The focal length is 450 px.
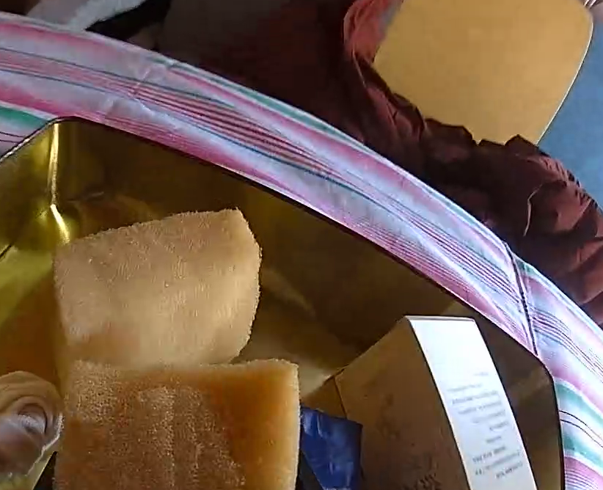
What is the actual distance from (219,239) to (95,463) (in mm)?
74

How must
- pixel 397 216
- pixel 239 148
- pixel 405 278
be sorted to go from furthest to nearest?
pixel 397 216
pixel 239 148
pixel 405 278

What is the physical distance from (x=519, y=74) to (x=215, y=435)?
0.929 meters

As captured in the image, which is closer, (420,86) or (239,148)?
(239,148)

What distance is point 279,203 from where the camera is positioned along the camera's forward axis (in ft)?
0.624

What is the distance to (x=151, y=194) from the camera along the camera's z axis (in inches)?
7.76

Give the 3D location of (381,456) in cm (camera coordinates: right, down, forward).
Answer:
(3.6, 8.1, 16.5)

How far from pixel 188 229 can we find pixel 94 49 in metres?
0.271

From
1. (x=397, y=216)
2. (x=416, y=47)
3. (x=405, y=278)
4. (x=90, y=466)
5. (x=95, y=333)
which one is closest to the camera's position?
(x=90, y=466)

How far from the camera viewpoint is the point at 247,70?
0.628 meters

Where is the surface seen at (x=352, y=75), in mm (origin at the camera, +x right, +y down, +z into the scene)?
(78, -225, 574)

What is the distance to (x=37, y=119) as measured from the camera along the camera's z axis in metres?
0.235

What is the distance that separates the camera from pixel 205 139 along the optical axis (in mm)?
278

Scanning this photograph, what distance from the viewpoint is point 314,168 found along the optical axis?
30.7 centimetres

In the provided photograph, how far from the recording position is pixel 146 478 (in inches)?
3.05

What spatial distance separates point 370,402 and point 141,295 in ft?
0.357

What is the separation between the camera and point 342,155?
13.42 inches

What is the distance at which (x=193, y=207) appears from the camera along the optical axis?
7.80 inches

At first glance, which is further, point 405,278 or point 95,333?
point 405,278

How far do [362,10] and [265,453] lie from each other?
0.689 meters

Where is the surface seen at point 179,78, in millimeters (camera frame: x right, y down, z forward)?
(-85, -131, 323)

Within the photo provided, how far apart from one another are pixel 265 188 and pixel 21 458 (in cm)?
13.8

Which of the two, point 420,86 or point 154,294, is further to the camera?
point 420,86
